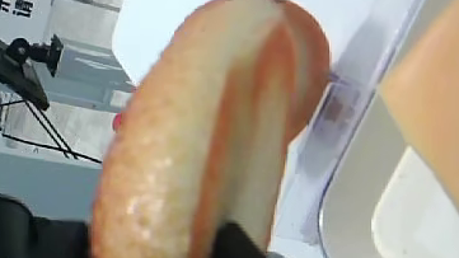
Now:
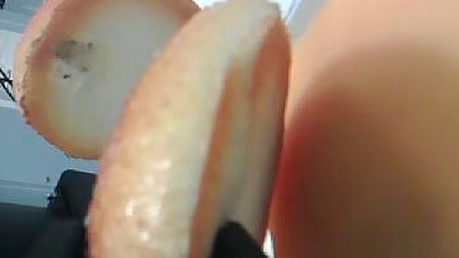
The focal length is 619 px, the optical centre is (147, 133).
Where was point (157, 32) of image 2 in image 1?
hidden
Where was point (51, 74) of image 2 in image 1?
hidden
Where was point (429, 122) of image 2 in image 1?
out of view
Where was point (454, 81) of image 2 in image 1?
out of view
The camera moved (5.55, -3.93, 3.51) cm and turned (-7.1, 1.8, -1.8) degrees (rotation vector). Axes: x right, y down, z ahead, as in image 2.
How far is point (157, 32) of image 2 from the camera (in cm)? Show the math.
Match in image 1: hidden, so can't triangulate
Estimated depth ≈ 28.4 cm
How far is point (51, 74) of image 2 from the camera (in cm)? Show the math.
Match in image 1: hidden, so can't triangulate
Estimated depth ≈ 27.9 cm
